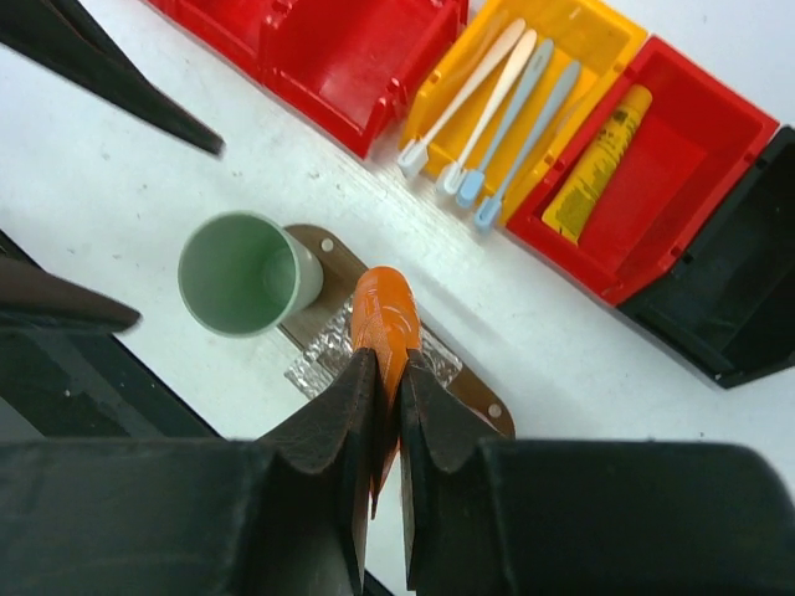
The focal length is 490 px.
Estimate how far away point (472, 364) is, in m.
0.475
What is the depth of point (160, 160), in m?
0.501
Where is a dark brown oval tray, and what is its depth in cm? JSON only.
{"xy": [336, 252], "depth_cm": 45.8}
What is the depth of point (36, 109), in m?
0.514
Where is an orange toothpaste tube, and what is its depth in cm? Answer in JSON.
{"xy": [383, 317], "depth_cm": 16.3}
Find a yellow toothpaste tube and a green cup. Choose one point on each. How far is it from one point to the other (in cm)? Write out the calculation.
Yellow toothpaste tube: at (598, 160), depth: about 41.8 cm
Green cup: at (236, 275), depth: about 41.0 cm
Difference across the image: about 32.3 cm
Depth difference = 41.8 - 41.0 = 0.8 cm
Distance = sqrt(difference across the image^2 + depth difference^2) = sqrt(32.3^2 + 0.8^2) = 32.3 cm
